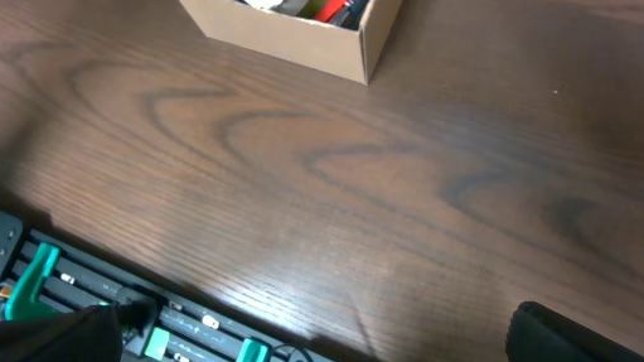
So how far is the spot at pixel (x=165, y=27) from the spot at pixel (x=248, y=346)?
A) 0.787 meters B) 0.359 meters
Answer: B) 0.359 meters
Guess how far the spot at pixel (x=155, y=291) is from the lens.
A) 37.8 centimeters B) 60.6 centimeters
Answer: A) 37.8 centimeters
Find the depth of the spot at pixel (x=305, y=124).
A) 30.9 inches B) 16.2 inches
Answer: B) 16.2 inches
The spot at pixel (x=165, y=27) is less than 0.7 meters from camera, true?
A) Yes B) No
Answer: A) Yes
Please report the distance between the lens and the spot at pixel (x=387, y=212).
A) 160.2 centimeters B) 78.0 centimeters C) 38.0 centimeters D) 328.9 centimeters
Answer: C) 38.0 centimeters
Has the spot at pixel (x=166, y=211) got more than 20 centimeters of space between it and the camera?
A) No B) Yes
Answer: B) Yes
